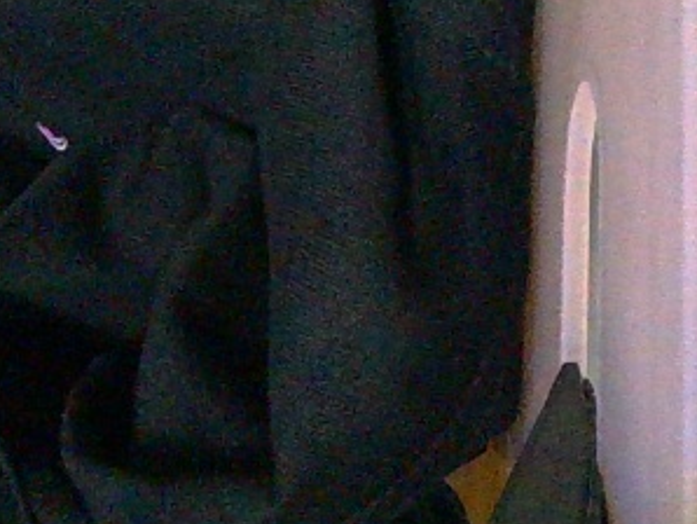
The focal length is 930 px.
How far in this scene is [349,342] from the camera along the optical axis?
5.14 inches

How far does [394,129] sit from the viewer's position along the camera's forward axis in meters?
0.14

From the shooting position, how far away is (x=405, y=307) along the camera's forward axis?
131 millimetres

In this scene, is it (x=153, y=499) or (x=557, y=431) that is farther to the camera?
(x=153, y=499)

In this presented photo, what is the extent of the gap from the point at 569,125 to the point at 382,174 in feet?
0.11

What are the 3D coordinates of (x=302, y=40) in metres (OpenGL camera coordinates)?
(-0.007, 0.034, -0.143)

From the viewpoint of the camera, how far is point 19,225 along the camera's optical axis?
0.22 meters

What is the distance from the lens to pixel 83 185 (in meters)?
0.22

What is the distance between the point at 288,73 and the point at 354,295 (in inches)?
1.47

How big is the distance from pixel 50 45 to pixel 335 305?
11.3cm

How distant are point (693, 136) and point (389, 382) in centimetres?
7.6

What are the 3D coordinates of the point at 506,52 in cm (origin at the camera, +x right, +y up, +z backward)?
(2.4, 3.1, -13.6)

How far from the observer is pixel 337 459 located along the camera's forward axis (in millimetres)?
134

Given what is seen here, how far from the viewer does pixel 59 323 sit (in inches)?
9.06

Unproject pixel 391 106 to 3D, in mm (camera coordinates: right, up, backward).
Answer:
(7, 23, -140)

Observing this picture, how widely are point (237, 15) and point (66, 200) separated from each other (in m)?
0.06

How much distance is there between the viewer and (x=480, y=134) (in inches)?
5.34

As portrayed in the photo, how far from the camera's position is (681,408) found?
63 millimetres

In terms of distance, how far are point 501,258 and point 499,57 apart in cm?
3.0
